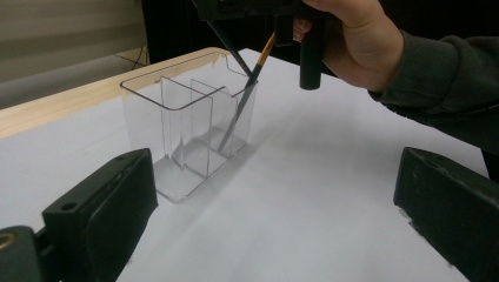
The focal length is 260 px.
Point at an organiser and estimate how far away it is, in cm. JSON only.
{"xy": [183, 131], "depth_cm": 19.0}
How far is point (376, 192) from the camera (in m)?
0.285
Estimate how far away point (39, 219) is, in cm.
20.4
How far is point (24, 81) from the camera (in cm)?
123.1
